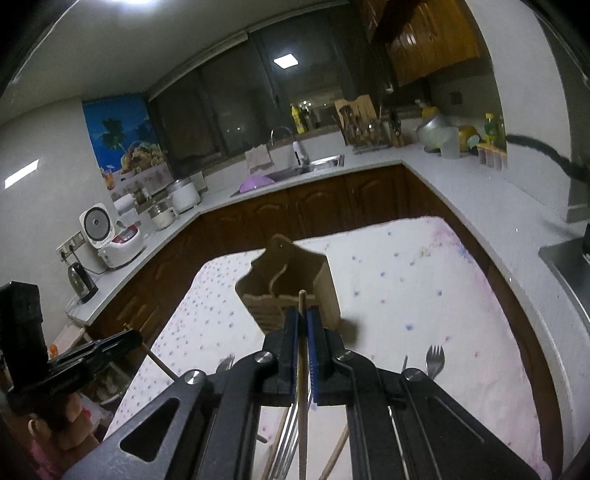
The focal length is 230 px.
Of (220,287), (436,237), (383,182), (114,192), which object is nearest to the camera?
(436,237)

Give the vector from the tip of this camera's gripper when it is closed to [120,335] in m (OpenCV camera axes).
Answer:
(-0.161, 0.037, 0.018)

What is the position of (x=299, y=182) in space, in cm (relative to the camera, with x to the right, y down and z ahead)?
(0.3, -41.7, 130.5)

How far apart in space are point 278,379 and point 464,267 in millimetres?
476

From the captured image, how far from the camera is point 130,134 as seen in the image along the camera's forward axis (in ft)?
5.04

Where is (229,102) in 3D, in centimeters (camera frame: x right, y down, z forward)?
(-66.0, -142.2, 171.9)

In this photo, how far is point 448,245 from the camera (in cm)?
45.8

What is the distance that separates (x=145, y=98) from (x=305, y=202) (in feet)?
7.43

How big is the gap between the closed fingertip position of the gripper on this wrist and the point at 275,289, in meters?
0.22

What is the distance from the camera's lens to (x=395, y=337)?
335 millimetres

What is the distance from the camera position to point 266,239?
1.59 m

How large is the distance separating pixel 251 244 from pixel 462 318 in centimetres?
148.1

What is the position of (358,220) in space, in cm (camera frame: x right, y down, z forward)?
(37.0, -20.5, 137.4)

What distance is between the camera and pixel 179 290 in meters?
1.30

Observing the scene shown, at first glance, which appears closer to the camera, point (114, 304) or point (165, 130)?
point (114, 304)

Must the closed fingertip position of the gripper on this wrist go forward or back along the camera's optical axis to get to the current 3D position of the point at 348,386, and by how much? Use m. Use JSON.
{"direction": "back", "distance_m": 0.063}

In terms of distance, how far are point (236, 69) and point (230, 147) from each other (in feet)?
2.65

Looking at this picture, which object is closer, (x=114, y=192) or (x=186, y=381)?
(x=186, y=381)

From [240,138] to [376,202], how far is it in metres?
1.41

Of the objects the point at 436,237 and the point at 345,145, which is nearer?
the point at 436,237

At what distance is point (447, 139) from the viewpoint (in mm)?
852

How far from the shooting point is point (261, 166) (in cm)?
182.9

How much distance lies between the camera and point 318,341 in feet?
0.29

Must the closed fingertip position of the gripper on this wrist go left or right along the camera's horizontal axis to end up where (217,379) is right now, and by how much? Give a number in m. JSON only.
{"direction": "left", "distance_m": 0.031}

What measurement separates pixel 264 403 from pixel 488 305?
0.42 m

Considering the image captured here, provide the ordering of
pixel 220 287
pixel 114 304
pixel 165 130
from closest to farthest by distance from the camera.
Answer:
pixel 220 287
pixel 114 304
pixel 165 130

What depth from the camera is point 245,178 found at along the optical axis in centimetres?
193.1
